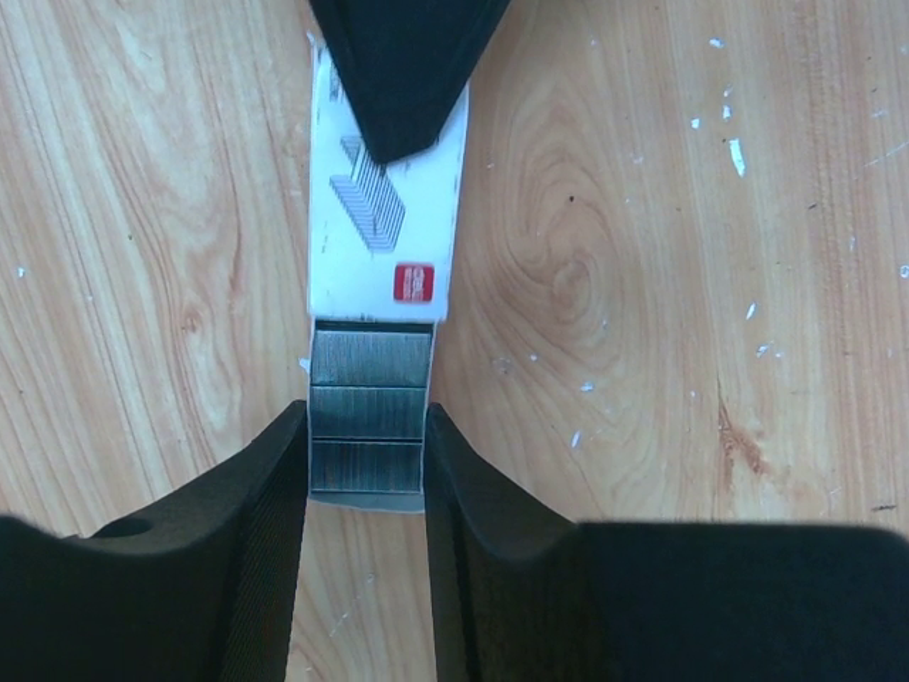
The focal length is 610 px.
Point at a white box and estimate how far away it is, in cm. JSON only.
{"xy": [385, 242], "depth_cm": 12.8}
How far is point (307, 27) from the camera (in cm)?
13.6
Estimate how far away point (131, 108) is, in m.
0.138
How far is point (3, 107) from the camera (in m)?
0.136
